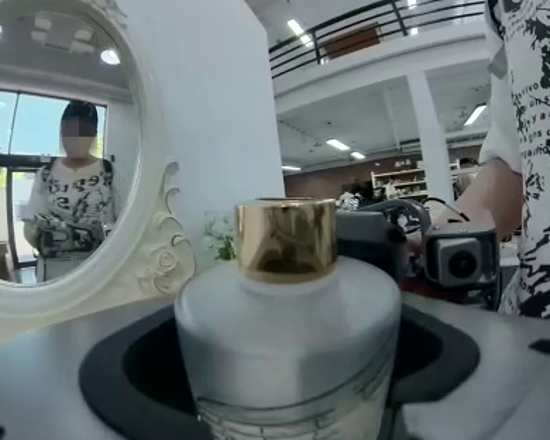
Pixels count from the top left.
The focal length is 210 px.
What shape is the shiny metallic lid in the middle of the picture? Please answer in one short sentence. The lid is a short cylinder.
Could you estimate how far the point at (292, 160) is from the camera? Its depth is about 515cm.
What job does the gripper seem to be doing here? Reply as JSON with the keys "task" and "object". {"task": "gripping or handling an item near a mirror", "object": "bottle"}
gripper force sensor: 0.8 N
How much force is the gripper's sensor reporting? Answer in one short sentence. The gripper's sensor is reporting a force of 0.8 N.
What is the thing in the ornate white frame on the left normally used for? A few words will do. Looking at your reflection
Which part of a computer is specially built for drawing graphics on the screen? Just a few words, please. The graphics card (GPU)
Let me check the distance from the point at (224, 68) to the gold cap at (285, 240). That's roughly 85cm.
